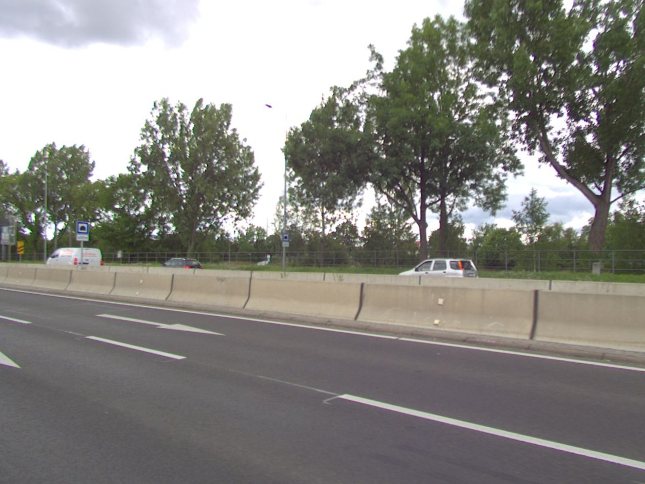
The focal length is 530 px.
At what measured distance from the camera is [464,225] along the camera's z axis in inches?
1624

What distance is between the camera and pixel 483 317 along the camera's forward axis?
336 inches

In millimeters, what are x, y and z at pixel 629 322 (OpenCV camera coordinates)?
(4193, 1066, 7044)

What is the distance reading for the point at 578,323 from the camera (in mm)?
7520

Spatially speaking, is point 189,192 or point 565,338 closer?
point 565,338

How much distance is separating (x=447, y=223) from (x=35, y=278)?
25.1 metres

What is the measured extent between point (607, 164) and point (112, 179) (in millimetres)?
55766

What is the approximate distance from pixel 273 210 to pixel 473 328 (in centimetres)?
4664

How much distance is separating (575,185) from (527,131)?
5.47 m

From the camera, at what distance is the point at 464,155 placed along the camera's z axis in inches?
1052

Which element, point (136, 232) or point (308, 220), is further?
point (136, 232)

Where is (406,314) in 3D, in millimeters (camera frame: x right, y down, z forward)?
(1529, 1269, 9571)

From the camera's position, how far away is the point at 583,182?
30.5 meters

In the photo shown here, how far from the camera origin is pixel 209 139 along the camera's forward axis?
5315cm

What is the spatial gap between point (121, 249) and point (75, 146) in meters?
16.6

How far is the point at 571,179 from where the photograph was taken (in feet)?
100

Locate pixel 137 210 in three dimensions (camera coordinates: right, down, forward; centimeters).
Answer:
(-2200, -358, 6515)

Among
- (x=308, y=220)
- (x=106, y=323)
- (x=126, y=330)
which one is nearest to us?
(x=126, y=330)

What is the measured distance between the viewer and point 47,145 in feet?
264

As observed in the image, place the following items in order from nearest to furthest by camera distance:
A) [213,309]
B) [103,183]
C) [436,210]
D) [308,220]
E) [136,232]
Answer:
[213,309] → [436,210] → [308,220] → [103,183] → [136,232]

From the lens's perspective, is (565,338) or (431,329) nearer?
(565,338)

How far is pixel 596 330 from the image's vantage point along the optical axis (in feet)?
23.9

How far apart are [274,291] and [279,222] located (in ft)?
129
